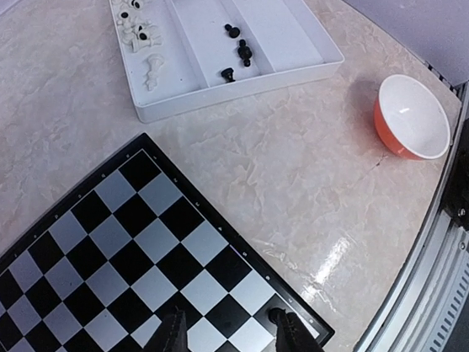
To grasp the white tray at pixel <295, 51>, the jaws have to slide right.
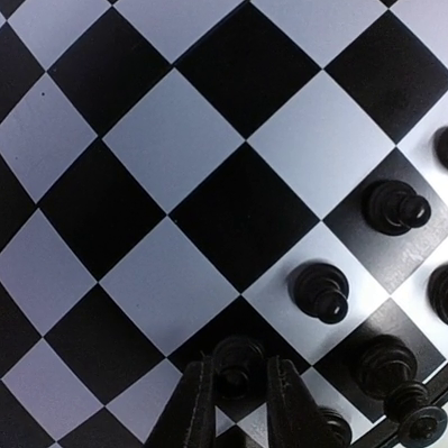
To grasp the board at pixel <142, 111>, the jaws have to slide left.
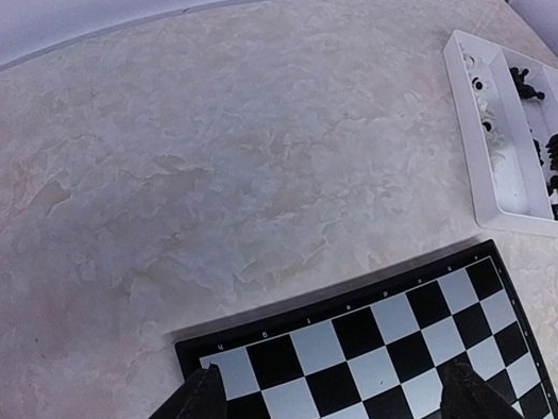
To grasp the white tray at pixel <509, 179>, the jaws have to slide right.
